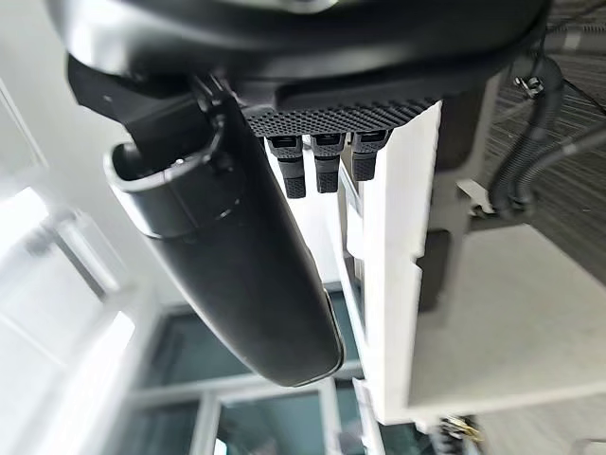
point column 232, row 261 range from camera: 2.5 inches
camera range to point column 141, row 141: 2.0 inches
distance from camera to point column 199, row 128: 2.0 inches
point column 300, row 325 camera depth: 2.9 inches
